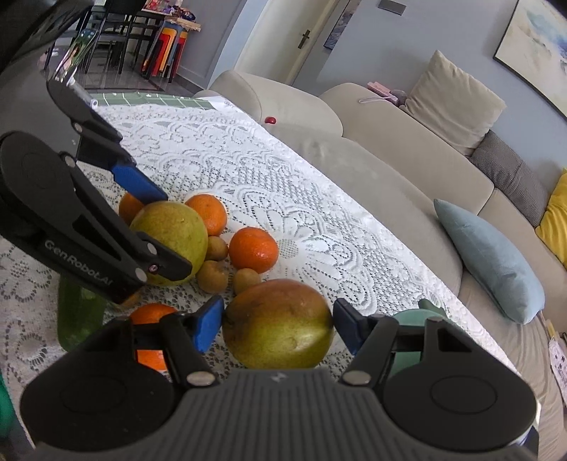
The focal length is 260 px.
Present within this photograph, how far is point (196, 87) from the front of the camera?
6.917 feet

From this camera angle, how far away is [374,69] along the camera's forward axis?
1.242 meters

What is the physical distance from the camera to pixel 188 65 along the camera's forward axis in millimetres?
2143

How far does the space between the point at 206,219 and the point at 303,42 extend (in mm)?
3038

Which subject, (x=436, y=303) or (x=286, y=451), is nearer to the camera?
(x=286, y=451)

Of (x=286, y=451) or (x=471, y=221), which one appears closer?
(x=286, y=451)

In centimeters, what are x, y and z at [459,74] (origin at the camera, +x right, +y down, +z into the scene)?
(88.0, -80.4, 88.8)

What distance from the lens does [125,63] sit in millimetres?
2365

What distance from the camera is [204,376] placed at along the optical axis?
5.7 centimetres

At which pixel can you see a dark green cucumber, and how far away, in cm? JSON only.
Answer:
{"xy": [80, 316], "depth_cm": 11.8}

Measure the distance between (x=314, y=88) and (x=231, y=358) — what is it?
67.90 inches

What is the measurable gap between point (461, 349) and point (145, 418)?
87mm

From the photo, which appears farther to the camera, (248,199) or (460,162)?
(460,162)

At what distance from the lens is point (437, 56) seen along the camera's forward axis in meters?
0.910

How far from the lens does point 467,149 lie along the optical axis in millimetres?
991

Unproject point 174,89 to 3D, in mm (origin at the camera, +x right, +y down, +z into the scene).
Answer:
(-993, -1412, 2080)

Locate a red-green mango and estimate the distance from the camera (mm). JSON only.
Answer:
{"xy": [280, 323], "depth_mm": 121}

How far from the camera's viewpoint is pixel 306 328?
123 mm

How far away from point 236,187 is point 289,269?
14.8 cm
